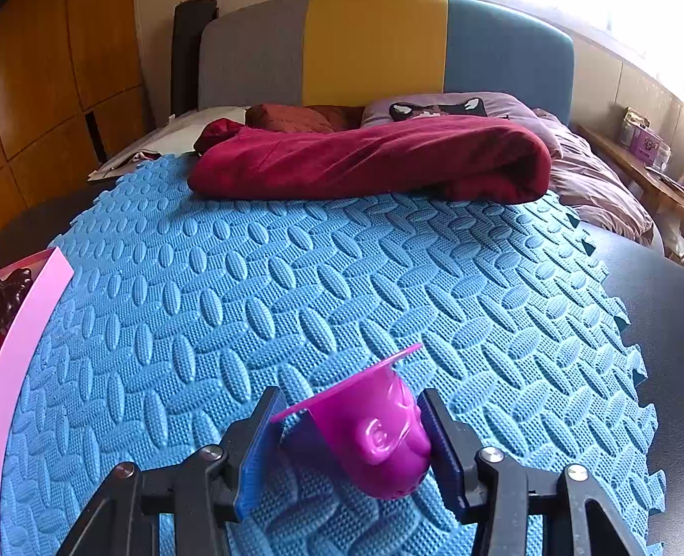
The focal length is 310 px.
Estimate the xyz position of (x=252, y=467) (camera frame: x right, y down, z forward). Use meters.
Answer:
(-0.026, 0.052, 0.071)

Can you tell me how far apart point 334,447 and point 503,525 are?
0.057 metres

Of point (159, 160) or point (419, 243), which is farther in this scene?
point (159, 160)

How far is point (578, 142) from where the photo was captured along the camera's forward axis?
41.7 centimetres

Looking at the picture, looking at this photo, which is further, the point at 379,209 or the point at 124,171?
the point at 124,171

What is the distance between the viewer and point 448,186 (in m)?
0.227

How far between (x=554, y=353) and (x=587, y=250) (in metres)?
0.141

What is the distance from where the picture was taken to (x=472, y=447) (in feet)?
0.244

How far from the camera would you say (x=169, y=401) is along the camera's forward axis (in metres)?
0.119

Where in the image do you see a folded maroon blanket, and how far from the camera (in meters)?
(373,161), 0.224 meters

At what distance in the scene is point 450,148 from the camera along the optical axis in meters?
0.204

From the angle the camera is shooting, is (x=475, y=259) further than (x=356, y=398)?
Yes

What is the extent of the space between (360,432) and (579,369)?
136 mm

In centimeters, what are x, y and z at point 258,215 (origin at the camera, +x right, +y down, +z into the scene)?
(-6.4, -4.9, 22.7)

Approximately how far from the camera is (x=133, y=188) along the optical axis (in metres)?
0.303

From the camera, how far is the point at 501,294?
167 mm

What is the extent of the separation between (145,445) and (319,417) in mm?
88

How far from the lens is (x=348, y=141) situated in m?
0.245
